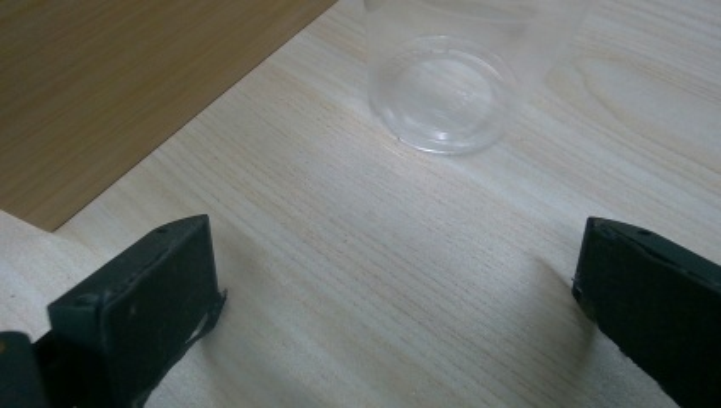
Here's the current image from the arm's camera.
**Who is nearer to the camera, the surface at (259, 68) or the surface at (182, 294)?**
The surface at (182, 294)

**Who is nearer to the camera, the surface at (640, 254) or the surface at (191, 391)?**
The surface at (640, 254)

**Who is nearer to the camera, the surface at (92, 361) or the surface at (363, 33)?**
The surface at (92, 361)

